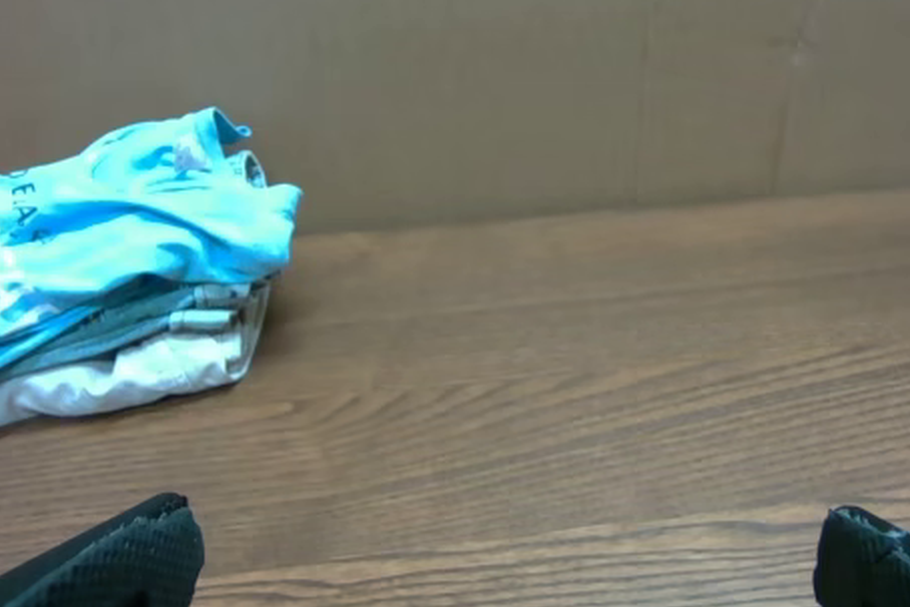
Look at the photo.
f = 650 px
Measured at the fingertips, my distance to the cloth located at column 21, row 245 is 0.426m.
